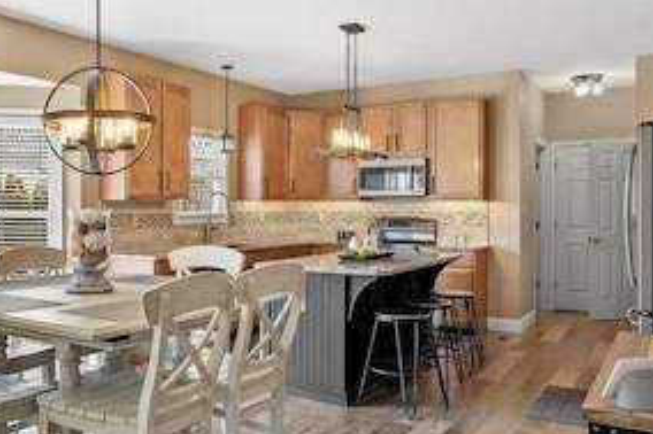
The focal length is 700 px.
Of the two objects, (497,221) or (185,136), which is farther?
(497,221)

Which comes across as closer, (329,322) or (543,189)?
(329,322)

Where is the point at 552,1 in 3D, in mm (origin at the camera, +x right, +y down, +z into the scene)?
(1344, -1348, 4751)

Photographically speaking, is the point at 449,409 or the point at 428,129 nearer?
the point at 449,409

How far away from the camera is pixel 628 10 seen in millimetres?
5053

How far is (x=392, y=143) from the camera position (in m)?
7.37

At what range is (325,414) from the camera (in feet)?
13.8

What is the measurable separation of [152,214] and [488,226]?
129 inches

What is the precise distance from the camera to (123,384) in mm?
2583

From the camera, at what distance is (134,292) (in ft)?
10.1

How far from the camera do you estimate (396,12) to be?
4.79m

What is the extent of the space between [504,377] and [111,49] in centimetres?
383

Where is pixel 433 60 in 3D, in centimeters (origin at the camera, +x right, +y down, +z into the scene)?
(87, -137, 643)

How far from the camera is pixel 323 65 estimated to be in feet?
21.1

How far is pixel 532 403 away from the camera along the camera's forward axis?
4.71 meters

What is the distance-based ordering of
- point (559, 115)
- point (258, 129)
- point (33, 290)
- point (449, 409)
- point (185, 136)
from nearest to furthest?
point (33, 290), point (449, 409), point (185, 136), point (258, 129), point (559, 115)

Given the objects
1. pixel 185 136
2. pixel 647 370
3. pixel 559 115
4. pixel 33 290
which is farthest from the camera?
pixel 559 115

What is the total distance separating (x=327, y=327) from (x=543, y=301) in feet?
16.4

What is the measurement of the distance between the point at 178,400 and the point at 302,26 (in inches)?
131

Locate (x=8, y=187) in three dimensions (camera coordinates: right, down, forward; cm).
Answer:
(-239, -23, 488)

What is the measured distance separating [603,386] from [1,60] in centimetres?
388

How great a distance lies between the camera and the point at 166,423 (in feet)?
7.52

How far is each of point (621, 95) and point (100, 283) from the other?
692 centimetres
